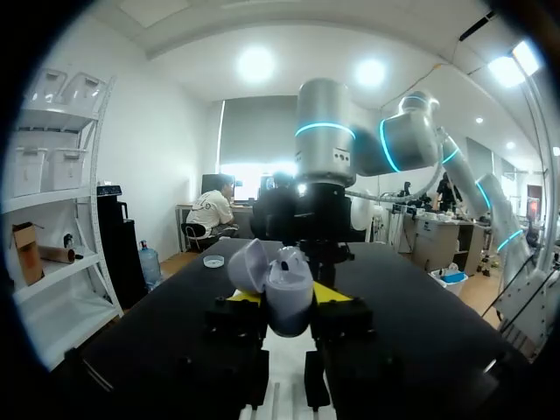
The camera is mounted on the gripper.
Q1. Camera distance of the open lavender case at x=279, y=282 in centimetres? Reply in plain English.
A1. 9 centimeters from the camera.

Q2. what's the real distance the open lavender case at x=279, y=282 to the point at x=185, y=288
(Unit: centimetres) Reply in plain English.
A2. I get 35 centimeters.

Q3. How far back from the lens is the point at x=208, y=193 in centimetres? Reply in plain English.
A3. I'd say 178 centimeters.

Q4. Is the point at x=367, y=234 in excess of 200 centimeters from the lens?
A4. No

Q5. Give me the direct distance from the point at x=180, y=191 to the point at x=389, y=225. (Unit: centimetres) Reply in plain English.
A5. Approximately 301 centimeters.

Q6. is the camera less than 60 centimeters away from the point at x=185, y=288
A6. Yes

